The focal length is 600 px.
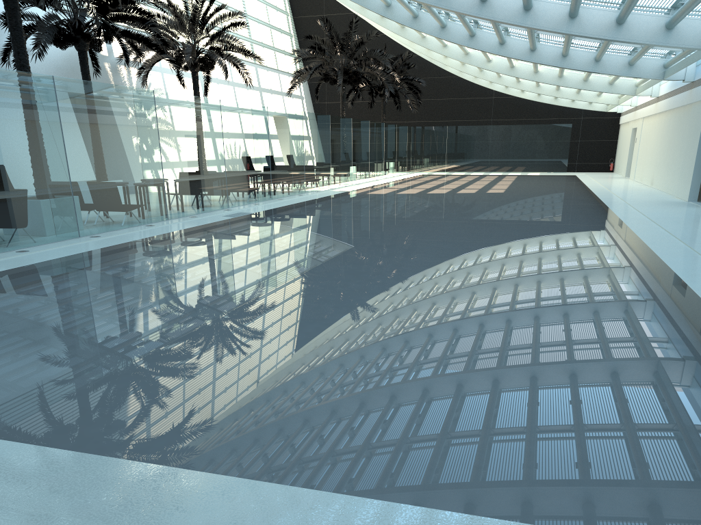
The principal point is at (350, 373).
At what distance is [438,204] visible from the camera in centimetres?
1711

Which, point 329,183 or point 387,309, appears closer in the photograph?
point 387,309

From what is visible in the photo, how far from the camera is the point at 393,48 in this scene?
119 ft

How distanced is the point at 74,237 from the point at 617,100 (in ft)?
88.5

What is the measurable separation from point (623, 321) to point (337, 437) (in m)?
3.51

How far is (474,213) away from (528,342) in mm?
10409

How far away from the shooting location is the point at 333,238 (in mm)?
10823

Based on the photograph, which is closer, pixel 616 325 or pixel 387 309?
pixel 616 325

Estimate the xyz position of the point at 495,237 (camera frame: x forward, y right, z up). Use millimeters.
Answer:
(10741, 2606, 2448)

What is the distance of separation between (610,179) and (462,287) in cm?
2494

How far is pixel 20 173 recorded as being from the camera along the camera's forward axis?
31.1 ft

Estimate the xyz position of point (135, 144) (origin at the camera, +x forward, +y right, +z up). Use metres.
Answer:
(12.03, -4.34, 4.62)

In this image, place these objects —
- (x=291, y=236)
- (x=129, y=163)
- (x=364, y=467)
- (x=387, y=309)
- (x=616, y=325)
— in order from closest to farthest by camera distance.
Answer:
1. (x=364, y=467)
2. (x=616, y=325)
3. (x=387, y=309)
4. (x=291, y=236)
5. (x=129, y=163)

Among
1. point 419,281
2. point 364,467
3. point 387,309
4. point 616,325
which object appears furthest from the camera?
point 419,281

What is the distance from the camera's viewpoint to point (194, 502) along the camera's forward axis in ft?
9.01

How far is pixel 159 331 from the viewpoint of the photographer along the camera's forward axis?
17.6 ft

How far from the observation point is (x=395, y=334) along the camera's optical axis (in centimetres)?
522

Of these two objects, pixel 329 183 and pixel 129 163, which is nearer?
pixel 129 163

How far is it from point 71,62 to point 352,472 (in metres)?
21.2

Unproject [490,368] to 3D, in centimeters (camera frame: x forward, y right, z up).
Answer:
(440, 103, 3)

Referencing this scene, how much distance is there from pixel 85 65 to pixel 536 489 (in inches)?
715

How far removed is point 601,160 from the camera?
115ft

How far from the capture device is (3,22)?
15.5 metres
